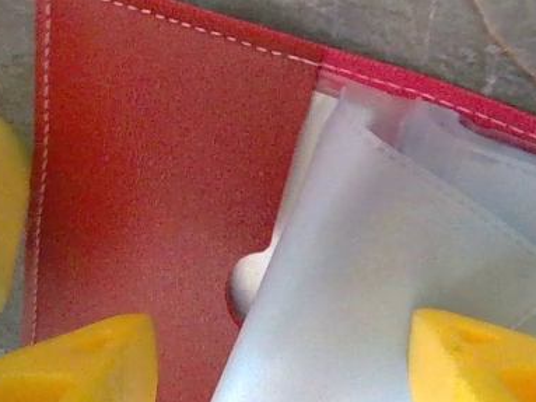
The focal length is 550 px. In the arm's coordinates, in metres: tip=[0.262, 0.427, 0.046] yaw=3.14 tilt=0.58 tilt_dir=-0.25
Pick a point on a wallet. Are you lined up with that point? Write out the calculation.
Wallet: pixel (174, 104)
Going straight down, the gripper lands at: (343, 266)
Gap right in the picture ≈ -0.048 m
Gap up in the picture ≈ 0.027 m
Picture right, in the arm's axes = (cos(yaw), sin(yaw)) = (cos(3.14), sin(3.14)) = (-1.000, 0.002)
Picture up, in the arm's axes = (-sin(yaw), cos(yaw)) = (-0.002, -1.000)
Move = gap right × picture right + gap up × picture up = -0.048 × (-1.000, 0.002) + 0.027 × (-0.002, -1.000) = (0.048, -0.027) m
Target = tip + move = (0.262, 0.427) + (0.048, -0.027) = (0.310, 0.400) m
Distance to move = √(0.048² + (-0.027)²) = 0.055 m
Lined up (within 0.02 m)? 0.055 ≥ 0.02, so no
